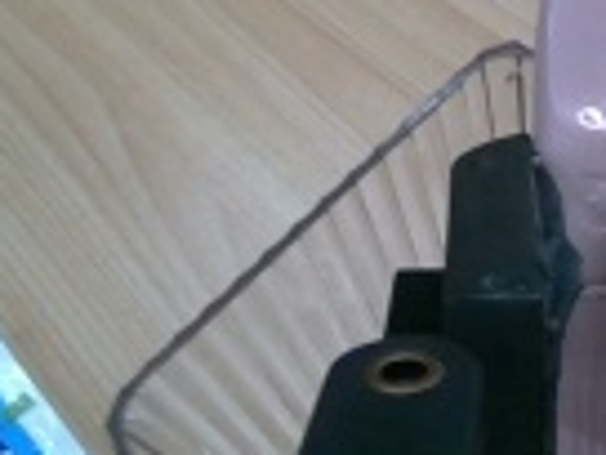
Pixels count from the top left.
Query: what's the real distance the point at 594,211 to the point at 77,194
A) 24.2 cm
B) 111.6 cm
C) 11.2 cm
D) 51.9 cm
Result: A
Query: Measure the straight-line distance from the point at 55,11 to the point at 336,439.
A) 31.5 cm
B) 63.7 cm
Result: A
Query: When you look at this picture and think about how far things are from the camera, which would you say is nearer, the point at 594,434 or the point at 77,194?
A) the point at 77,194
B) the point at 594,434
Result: B
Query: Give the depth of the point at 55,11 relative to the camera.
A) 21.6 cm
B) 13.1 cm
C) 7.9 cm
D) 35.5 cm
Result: D
